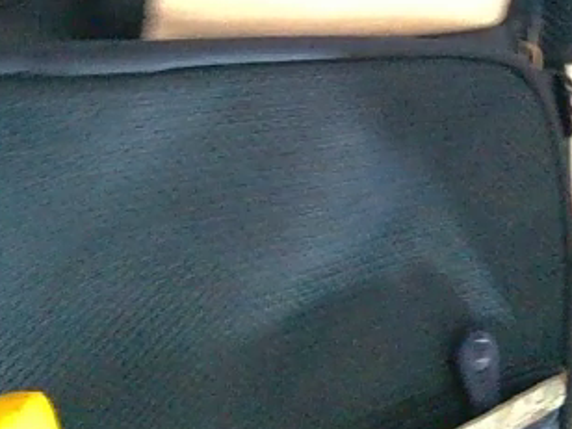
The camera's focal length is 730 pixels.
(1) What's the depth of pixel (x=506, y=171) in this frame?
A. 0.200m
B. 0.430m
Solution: A
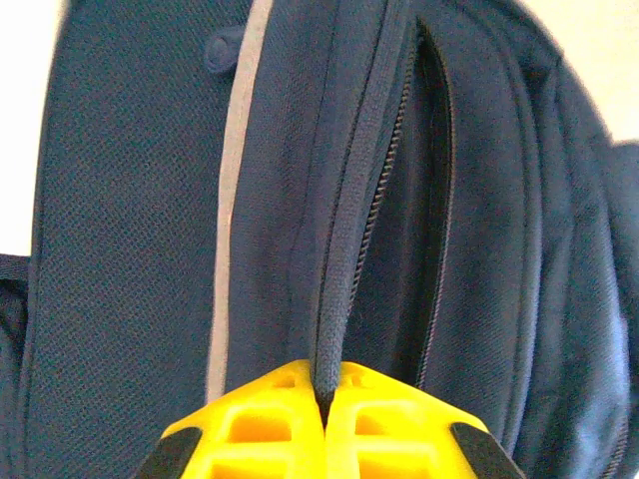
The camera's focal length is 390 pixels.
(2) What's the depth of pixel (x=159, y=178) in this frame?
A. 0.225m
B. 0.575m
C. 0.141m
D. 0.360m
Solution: C
